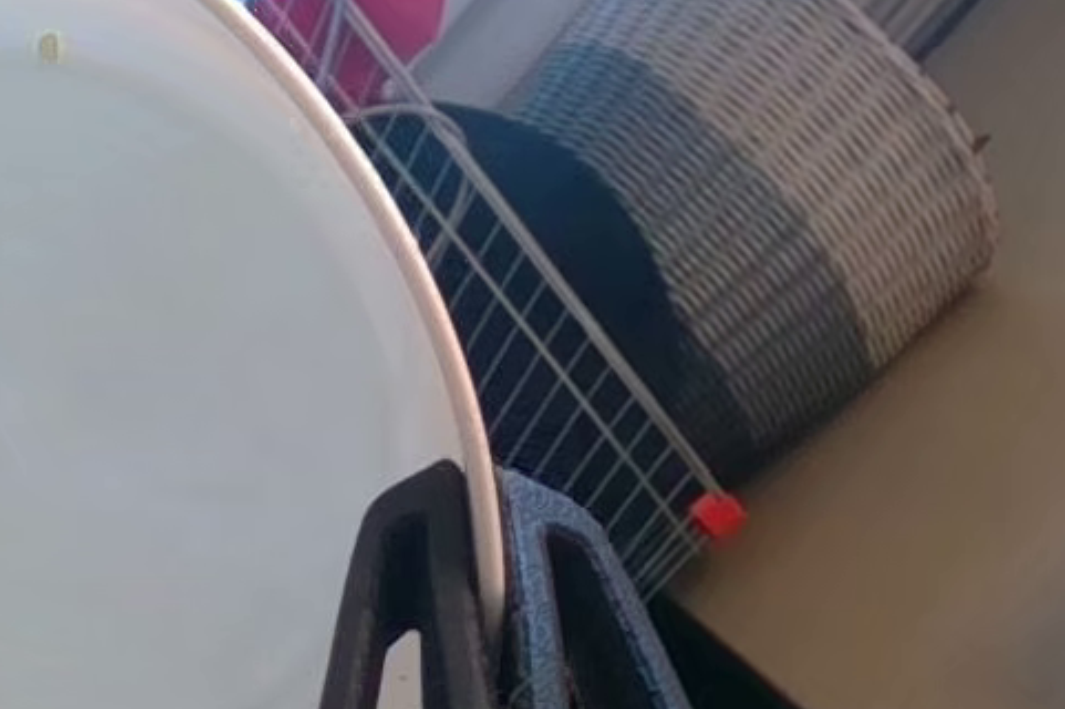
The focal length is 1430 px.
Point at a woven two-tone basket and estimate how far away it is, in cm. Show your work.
Position in the image: (778, 147)
Opposite edges: (645, 229), (921, 73)
Size in pixels = sqrt((921 - 645)**2 + (229 - 73)**2) = 317 px
True size ~ 23.4 cm
Depth = focal length * true size / size in pixels = 1430 * 23.4 / 317 = 105.6 cm
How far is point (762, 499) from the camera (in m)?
1.181
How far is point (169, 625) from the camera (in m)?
0.162
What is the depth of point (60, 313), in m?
0.153
